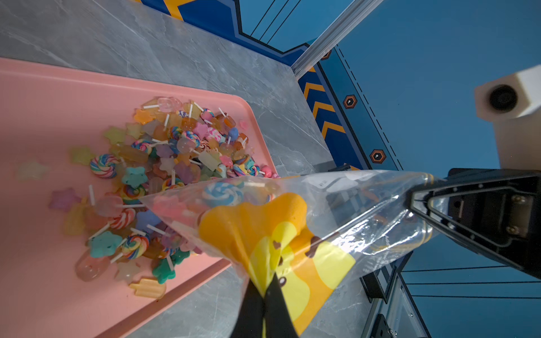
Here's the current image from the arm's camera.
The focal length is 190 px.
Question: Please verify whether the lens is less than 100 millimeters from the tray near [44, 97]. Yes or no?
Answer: No.

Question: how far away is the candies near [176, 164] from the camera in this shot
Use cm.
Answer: 23.1 centimeters.

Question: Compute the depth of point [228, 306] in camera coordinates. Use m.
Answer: 0.242 meters.

